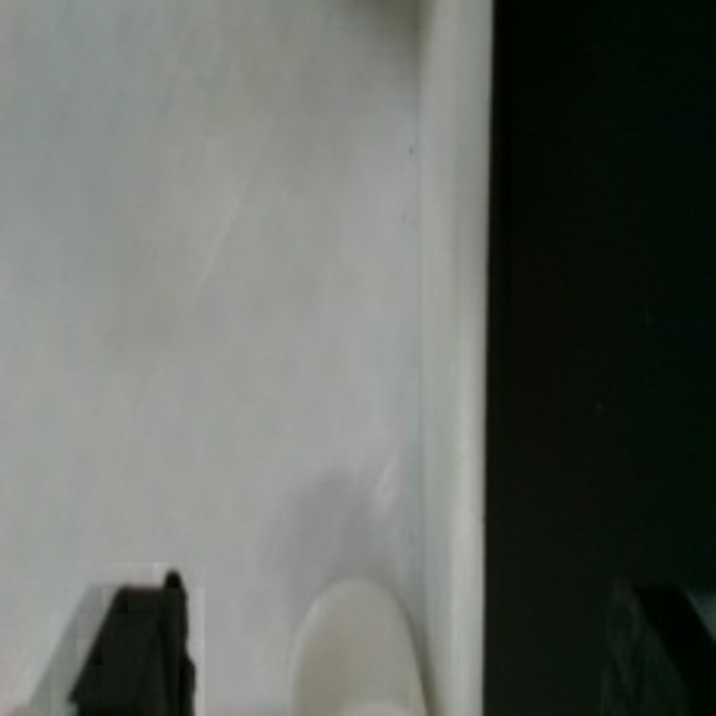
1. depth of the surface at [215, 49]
I'd estimate 10.4 centimetres.
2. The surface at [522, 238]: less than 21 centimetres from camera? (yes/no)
yes
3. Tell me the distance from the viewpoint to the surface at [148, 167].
10.6 centimetres from the camera.
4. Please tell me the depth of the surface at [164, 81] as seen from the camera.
10.4 centimetres from the camera.
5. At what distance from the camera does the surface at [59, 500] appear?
11.4 centimetres, roughly.
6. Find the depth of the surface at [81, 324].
Maybe 10.9 centimetres.
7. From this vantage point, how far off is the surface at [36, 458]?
Maybe 11.2 centimetres.
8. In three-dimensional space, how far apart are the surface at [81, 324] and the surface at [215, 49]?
Best guess: 4.4 centimetres.
